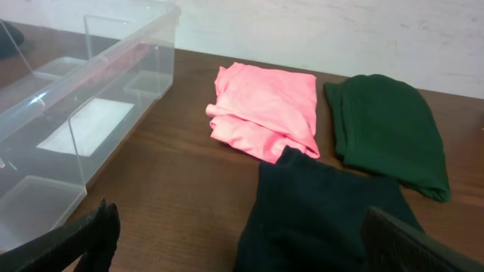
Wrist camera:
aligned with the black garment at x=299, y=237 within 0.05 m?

No

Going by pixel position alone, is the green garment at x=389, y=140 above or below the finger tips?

In the camera image, the green garment at x=389, y=140 is above the finger tips.

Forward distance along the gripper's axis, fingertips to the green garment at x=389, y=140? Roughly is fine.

I'd say 0.24 m.

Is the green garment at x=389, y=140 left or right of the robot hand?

The answer is right.

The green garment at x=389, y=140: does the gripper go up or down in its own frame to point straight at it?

You'd move down.

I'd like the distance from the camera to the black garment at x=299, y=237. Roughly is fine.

Somewhere near 0.22 m.

